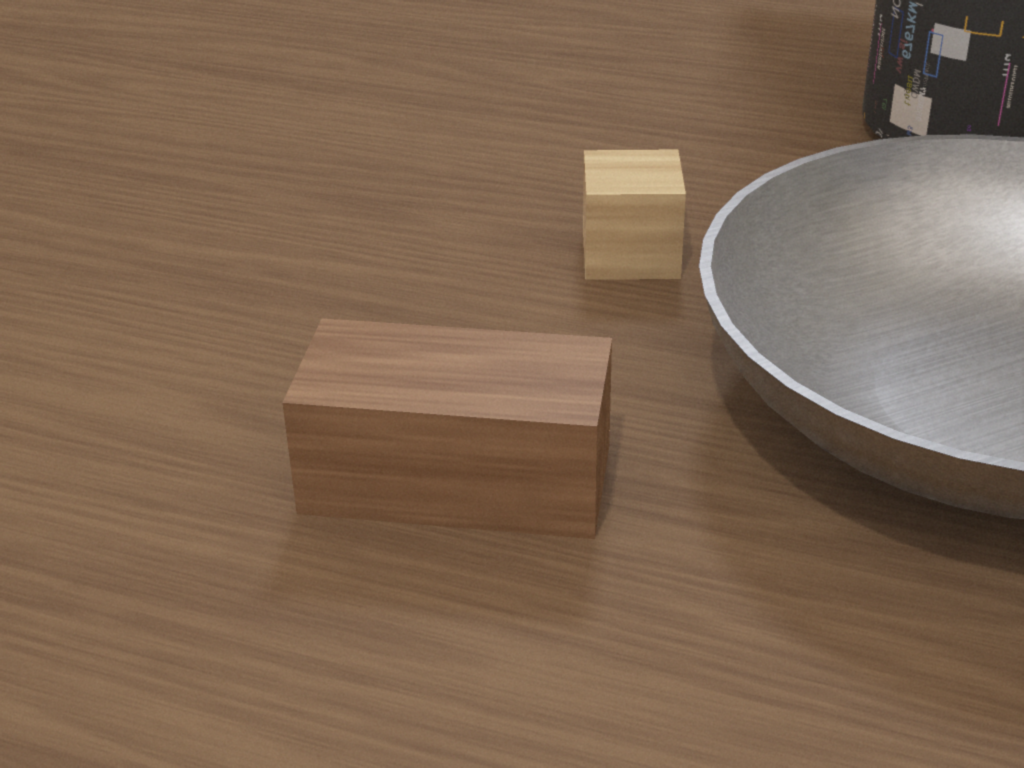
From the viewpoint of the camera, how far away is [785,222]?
17.68 inches

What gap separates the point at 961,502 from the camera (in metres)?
0.350

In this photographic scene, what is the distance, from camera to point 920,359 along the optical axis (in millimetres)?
433

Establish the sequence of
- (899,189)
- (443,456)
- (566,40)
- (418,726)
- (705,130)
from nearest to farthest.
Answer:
(418,726) < (443,456) < (899,189) < (705,130) < (566,40)

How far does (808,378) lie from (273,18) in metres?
0.352

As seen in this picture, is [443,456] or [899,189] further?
[899,189]

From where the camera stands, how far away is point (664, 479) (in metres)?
0.396

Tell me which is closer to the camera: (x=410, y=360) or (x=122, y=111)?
(x=410, y=360)

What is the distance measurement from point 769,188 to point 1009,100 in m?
0.121

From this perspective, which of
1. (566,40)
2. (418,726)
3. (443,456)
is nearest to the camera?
(418,726)

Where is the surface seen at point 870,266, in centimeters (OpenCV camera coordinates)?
(10.9, -3.6, 45.8)

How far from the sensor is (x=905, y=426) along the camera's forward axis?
40.7 centimetres

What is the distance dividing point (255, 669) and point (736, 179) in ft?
0.900

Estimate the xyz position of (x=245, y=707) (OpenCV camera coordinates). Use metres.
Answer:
(-0.059, 0.072, 0.333)

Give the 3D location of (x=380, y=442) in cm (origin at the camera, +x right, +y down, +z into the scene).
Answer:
(-3.2, 1.4, 36.9)

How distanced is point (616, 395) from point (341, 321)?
8.3 centimetres

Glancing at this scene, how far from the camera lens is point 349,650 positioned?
0.346 m

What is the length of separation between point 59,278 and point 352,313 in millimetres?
100

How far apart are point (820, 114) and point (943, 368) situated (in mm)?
179

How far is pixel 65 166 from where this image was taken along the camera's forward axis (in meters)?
0.552

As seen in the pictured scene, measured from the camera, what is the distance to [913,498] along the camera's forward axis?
38.8 centimetres

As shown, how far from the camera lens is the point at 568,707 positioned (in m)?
0.331

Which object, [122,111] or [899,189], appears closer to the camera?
[899,189]
